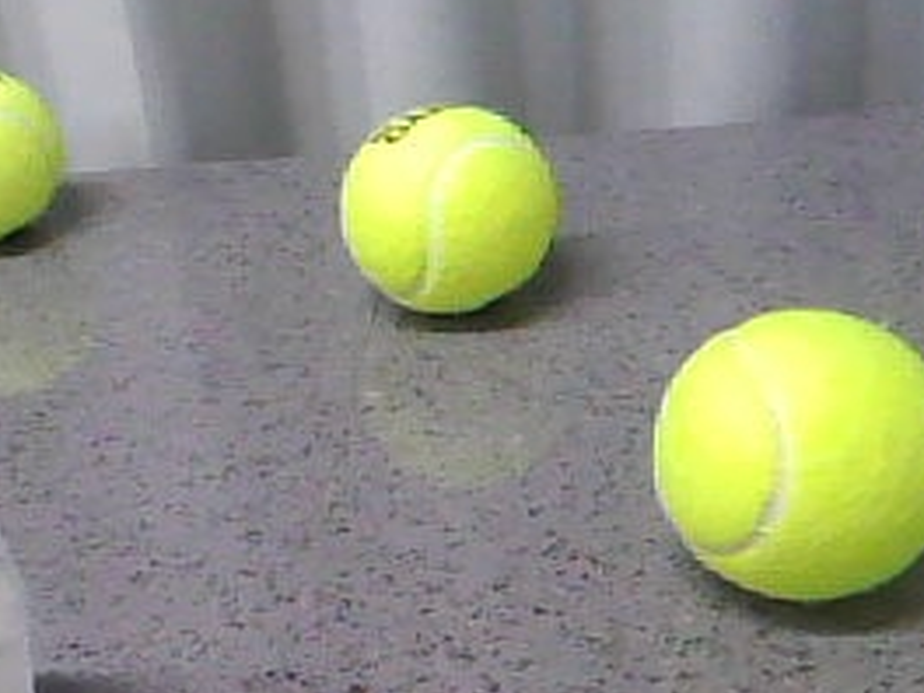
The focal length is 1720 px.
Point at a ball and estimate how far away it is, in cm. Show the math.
Location: (806, 432)
Endpoints: (808, 313), (808, 600)
Size in pixels = 600 − 313 = 287 px
Actual size ≈ 6.3 cm
Distance = focal length × actual size ÷ size in pixels = 1720 × 6.3 ÷ 287 = 37.8 cm
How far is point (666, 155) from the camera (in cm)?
64.1
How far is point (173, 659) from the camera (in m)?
0.41
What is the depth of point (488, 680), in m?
0.39
